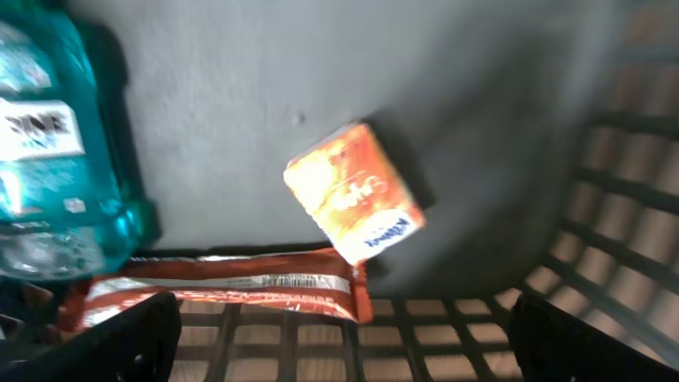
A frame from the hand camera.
the teal Listerine mouthwash bottle @ <76, 212> left-right relation to gripper ... Left.
fingers to the teal Listerine mouthwash bottle @ <76, 212> forward along the approach axis ... 82 millimeters.
